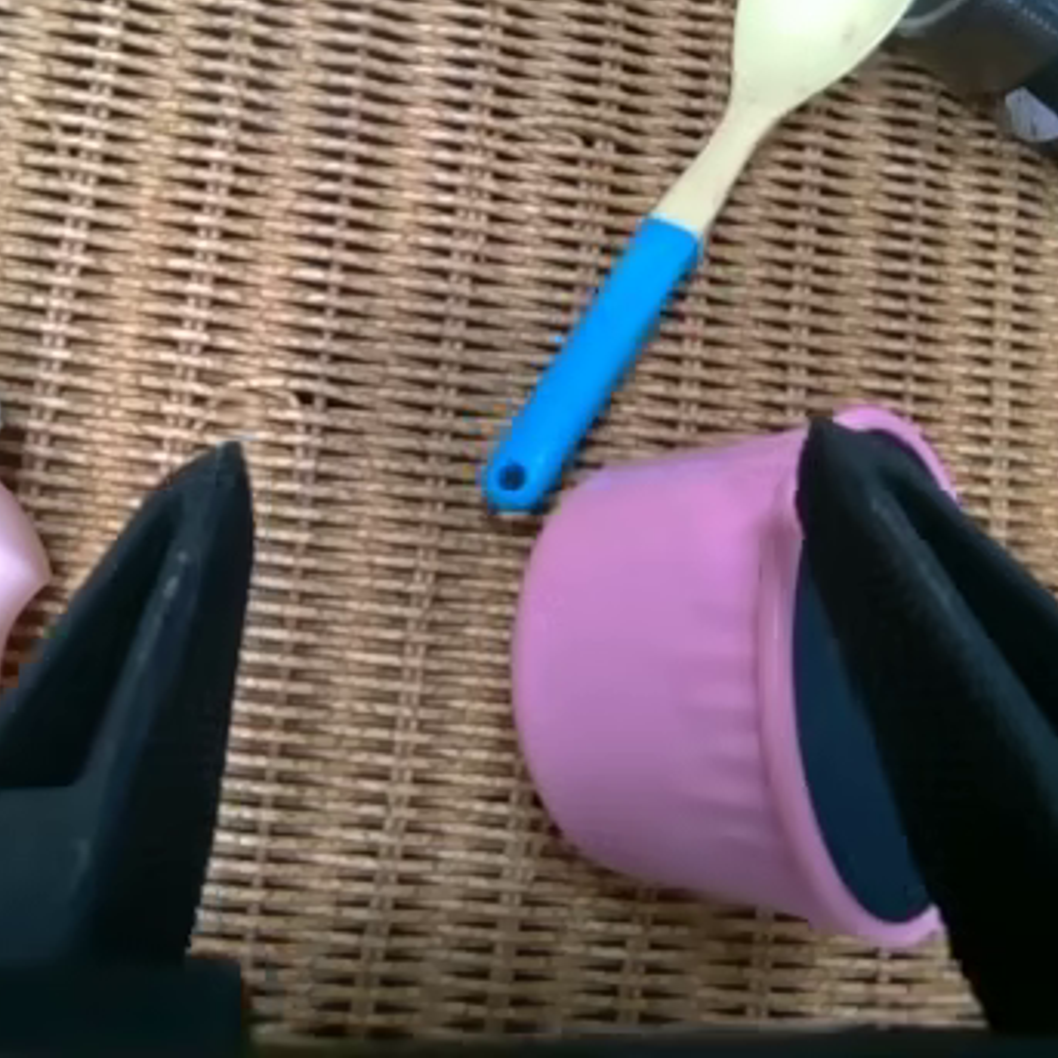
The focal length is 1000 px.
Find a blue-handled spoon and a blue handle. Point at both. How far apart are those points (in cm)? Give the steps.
Blue-handled spoon: at (822, 4), depth ≈ 23.6 cm
Blue handle: at (581, 377), depth ≈ 21.9 cm
Offset in the image plane ≈ 10.9 cm
Depth offset = 23.6 - 21.9 = 1.7 cm
Straight-line distance = sqrt(offset in the image plane^2 + depth offset^2) = sqrt(10.9^2 + 1.7^2) = 11.0 cm
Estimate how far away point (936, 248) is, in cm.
25.8
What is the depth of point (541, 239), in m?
0.24
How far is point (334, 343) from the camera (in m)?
0.22
